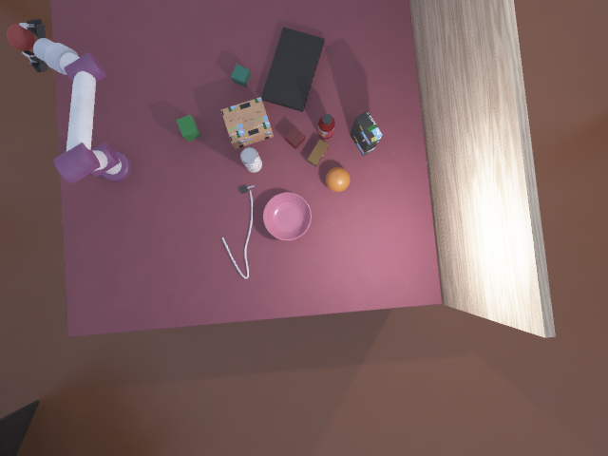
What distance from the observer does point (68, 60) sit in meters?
1.282

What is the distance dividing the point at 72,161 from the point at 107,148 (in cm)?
23.5

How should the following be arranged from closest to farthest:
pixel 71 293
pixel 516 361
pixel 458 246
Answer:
1. pixel 458 246
2. pixel 71 293
3. pixel 516 361

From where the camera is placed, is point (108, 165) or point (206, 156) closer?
point (108, 165)

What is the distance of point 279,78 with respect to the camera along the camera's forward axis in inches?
59.32

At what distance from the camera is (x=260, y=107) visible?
144.5 cm

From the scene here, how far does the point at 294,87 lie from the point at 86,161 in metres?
0.678

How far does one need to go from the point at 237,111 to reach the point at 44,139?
4.721 feet

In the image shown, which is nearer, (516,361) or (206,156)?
(206,156)

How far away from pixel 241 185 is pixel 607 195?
1887mm

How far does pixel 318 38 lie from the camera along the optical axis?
4.969 feet

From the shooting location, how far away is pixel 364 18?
5.055 feet

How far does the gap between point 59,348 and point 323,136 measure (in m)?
1.732

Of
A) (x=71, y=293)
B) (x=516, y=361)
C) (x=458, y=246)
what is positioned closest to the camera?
(x=458, y=246)

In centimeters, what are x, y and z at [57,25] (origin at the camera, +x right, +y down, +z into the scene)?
(-81.6, -67.1, 154.8)

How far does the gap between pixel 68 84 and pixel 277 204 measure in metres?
0.796

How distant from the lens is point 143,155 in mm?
1516

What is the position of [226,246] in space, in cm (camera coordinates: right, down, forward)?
(-24.6, 5.9, 148.6)

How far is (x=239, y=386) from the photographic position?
89.26 inches

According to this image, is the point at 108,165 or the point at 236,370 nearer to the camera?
the point at 108,165

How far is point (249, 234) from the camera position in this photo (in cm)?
148.9

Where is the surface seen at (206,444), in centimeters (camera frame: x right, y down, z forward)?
(-46.8, 103.9, 225.0)

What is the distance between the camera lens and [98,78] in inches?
50.86
